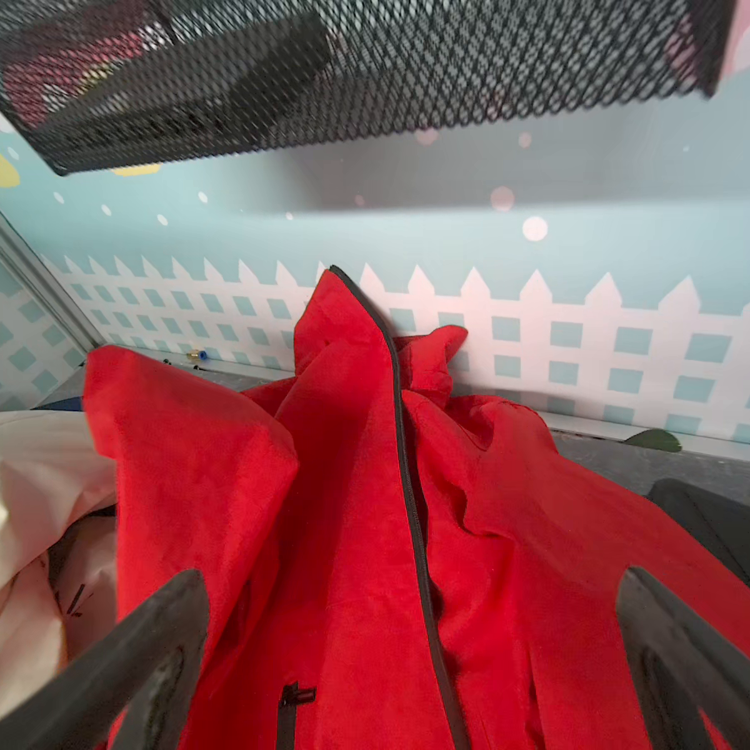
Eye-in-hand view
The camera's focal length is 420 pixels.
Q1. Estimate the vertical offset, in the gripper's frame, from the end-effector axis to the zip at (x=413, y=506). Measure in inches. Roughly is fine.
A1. 6 in down

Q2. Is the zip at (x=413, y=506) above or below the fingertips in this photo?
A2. Above

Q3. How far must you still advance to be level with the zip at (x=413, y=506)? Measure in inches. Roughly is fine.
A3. About 7 in

